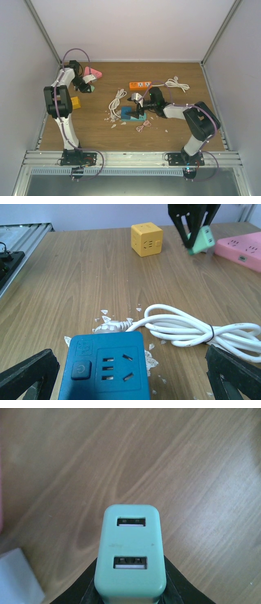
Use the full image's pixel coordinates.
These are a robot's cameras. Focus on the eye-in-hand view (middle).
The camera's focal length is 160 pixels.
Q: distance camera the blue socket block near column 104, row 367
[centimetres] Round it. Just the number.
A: 11
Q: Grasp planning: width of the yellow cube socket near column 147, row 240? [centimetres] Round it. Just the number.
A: 8
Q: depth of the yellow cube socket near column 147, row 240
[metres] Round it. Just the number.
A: 0.37
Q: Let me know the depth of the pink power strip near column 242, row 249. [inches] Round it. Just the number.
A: 14
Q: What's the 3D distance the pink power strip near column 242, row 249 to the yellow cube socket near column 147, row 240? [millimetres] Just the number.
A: 218
